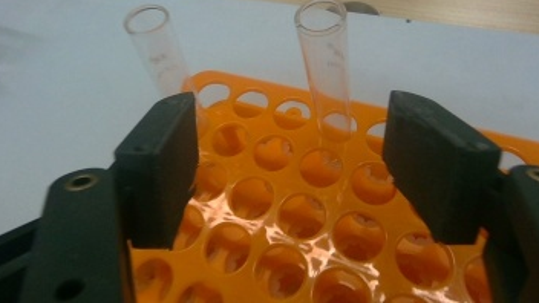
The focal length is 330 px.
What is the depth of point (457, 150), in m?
0.071
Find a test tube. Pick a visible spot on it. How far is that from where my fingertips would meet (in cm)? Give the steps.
Where the fingertips would meet: at (293, 144), depth ≈ 11.2 cm
Test tube: at (320, 16), depth ≈ 9.8 cm
Forward = object depth − fingertip depth = 9.8 − 11.2 = -1.4 cm
Right of the fingertips ≈ 0.7 cm
Down from the fingertips ≈ -3.9 cm
Total distance = √(forward² + right² + down²) = √((-1.4)² + 0.7² + (-3.9)²) = 4.2 cm
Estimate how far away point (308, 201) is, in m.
0.135
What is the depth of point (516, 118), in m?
0.190
